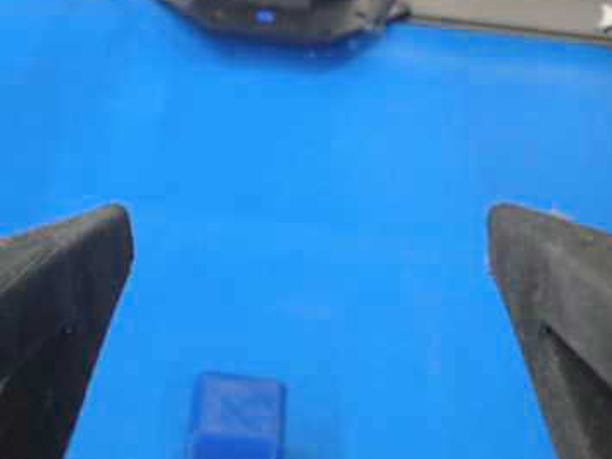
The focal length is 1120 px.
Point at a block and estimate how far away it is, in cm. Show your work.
Pixel: (237, 439)
Opposite edges: (187, 439), (281, 448)
Size in pixels = sqrt((281 - 187)^2 + (448 - 439)^2) = 94 px
True size: about 3.7 cm
Depth = focal length * true size / size in pixels = 1120 * 3.7 / 94 = 44.1 cm
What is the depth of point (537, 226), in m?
0.15
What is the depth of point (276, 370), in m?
0.53
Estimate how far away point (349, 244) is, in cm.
61.3
